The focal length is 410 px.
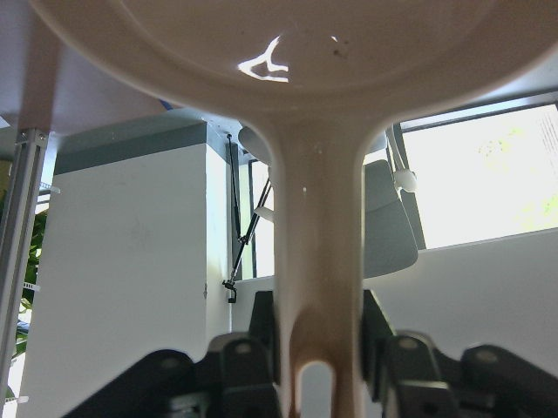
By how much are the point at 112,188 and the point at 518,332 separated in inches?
74.04

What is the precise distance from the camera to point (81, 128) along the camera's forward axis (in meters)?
0.63

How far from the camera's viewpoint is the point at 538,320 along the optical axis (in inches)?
57.75

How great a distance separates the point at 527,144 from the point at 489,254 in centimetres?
76.3

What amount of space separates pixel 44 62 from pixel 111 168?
1.68m

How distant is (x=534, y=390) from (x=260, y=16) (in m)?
0.16

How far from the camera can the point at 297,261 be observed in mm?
133

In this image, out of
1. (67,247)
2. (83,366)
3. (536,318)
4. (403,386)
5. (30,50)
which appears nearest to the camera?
(403,386)

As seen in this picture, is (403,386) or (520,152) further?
(520,152)

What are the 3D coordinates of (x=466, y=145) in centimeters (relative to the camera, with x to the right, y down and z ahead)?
(92.5, -32.0, 209.2)

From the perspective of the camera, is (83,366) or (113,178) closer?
(83,366)

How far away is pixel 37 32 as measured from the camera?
46.1 centimetres

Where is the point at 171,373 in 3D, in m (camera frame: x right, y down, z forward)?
(-0.027, 0.039, 0.096)

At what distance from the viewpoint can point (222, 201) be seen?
2.04m

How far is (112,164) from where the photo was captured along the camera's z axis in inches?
82.08

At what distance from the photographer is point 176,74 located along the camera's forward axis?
0.16 m

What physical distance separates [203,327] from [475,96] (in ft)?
5.47

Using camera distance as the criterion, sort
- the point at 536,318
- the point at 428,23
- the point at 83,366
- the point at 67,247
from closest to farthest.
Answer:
the point at 428,23
the point at 536,318
the point at 83,366
the point at 67,247

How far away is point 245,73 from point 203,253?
5.481 ft

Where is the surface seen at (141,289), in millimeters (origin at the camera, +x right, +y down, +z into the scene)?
(-636, 360, 1797)

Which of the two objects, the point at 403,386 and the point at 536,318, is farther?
the point at 536,318

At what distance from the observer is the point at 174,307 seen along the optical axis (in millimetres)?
1731

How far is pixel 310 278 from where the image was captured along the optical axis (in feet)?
0.43
